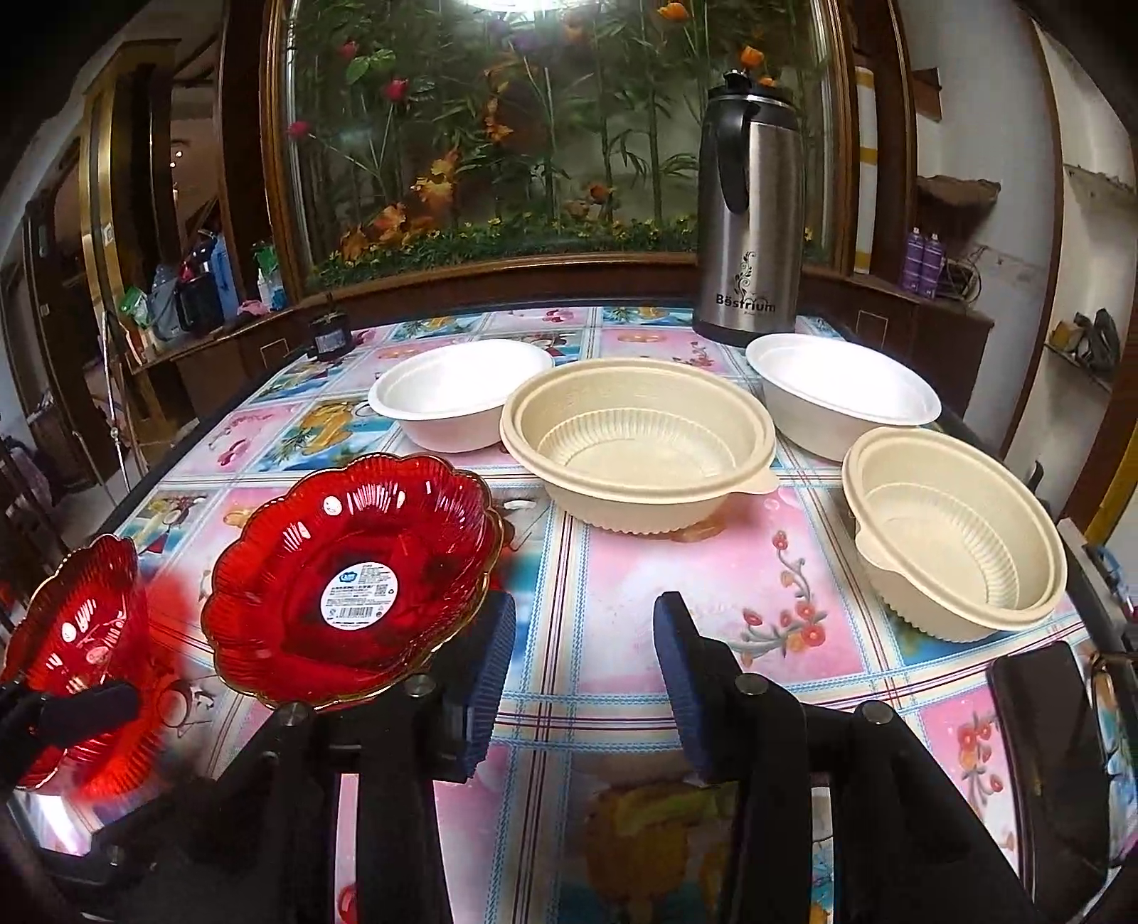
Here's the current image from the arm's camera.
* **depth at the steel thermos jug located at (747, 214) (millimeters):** 359
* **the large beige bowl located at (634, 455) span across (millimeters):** 132
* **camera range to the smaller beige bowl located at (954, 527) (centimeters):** 20.1
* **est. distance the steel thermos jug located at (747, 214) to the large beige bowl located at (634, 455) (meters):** 0.304
